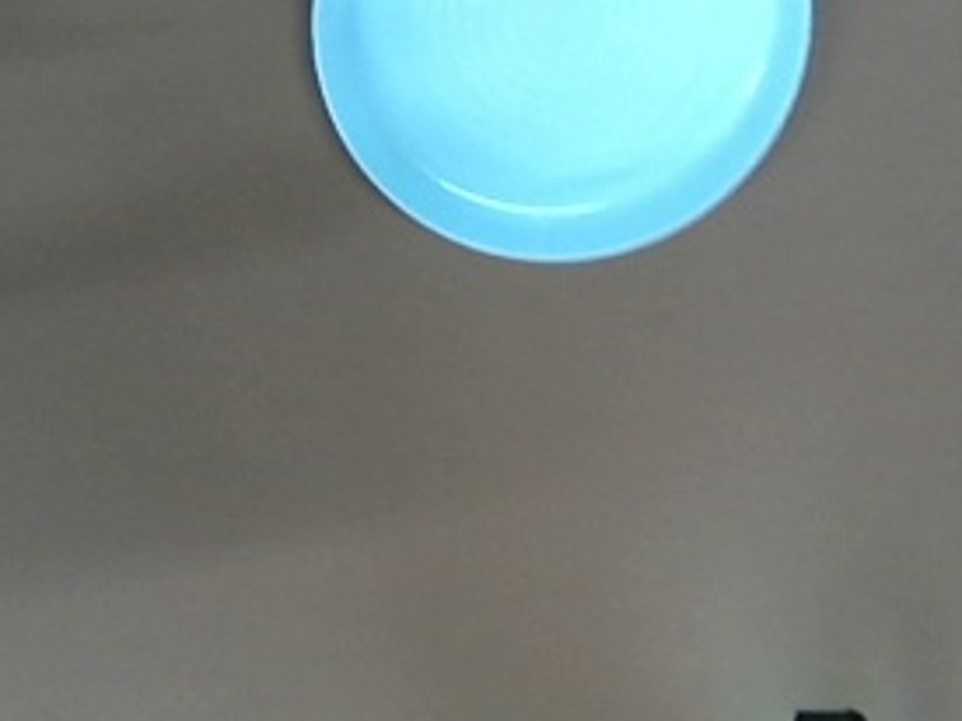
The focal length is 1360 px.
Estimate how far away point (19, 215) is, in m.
0.542
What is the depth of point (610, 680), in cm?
65.4
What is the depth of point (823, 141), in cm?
54.8
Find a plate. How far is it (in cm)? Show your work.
Pixel: (564, 15)
Edge pixels: (309, 17), (813, 17)
Apparent size = 813 - 309 = 504 px
True size ≈ 18.9 cm
Depth = focal length * true size / apparent size = 1360 * 18.9 / 504 = 51.0 cm
